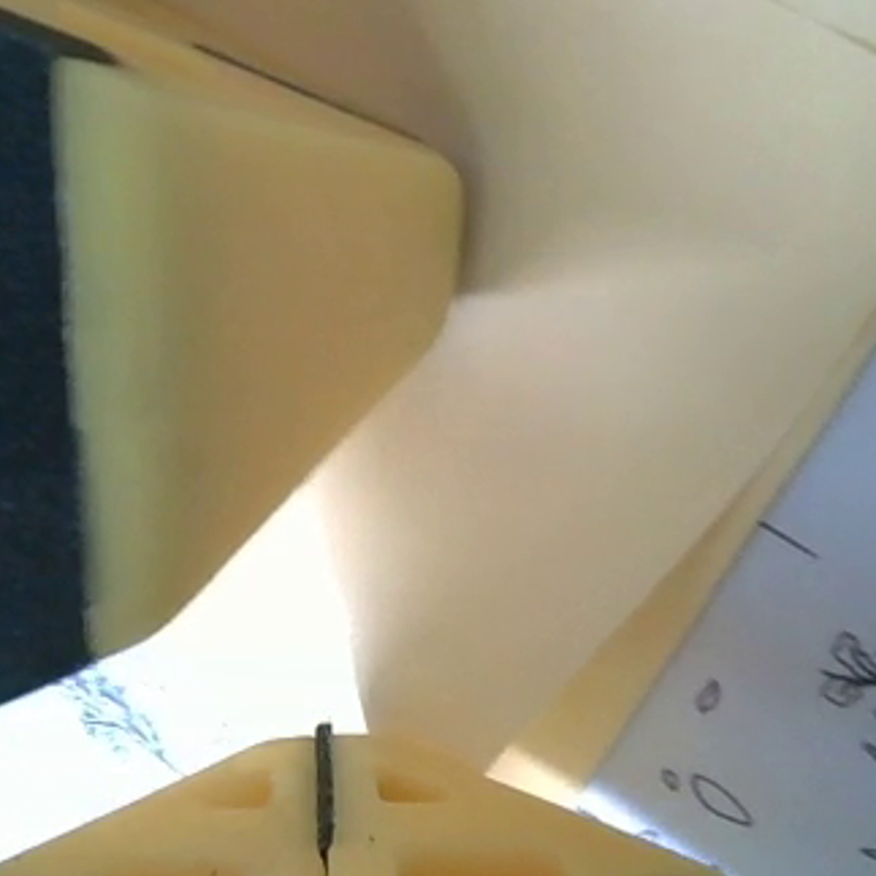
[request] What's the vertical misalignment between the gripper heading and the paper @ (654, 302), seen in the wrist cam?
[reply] The paper @ (654, 302) is 4.4 centimeters up.
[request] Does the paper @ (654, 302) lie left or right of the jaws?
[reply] Right for the paper @ (654, 302).
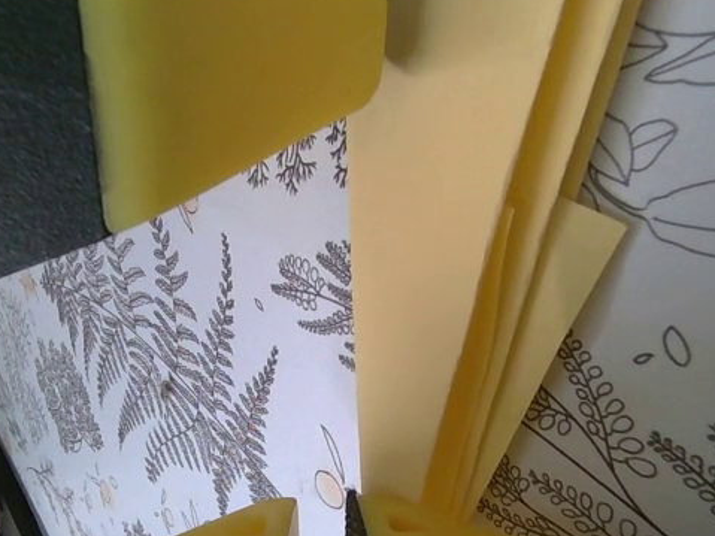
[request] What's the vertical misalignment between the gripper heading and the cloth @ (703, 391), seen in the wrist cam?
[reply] The cloth @ (703, 391) is 3.5 centimeters up.
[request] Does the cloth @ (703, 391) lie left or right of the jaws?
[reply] Right for the cloth @ (703, 391).
